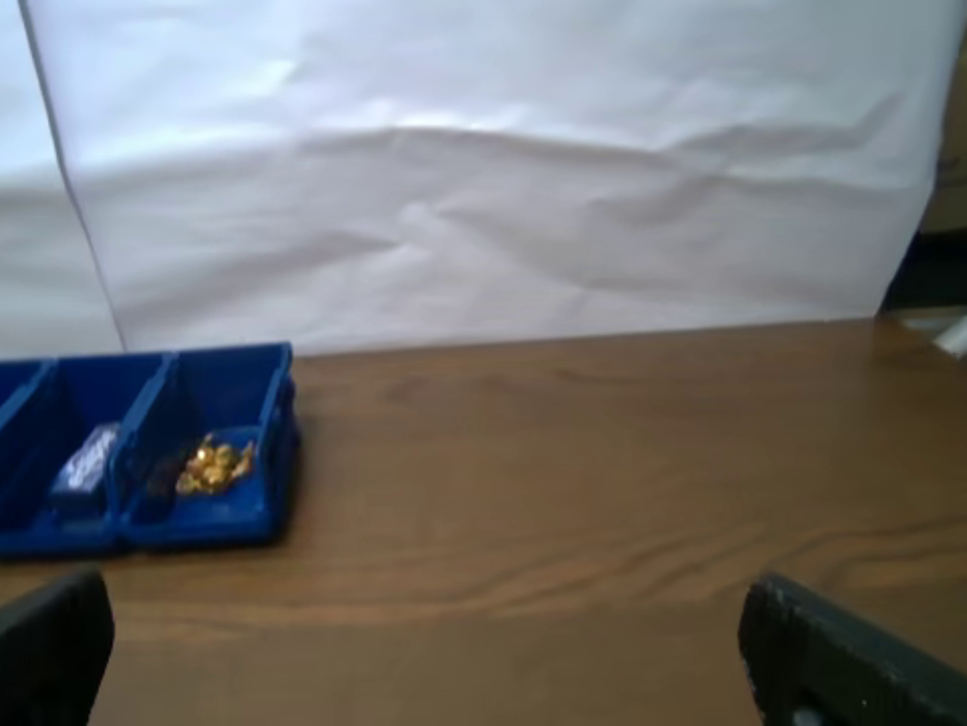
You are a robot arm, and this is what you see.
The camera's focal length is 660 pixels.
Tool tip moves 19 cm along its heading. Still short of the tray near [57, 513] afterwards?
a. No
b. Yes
b. Yes
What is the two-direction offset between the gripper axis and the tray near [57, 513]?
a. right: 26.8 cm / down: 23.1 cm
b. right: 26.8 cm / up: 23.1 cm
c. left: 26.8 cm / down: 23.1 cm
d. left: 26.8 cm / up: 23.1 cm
c. left: 26.8 cm / down: 23.1 cm
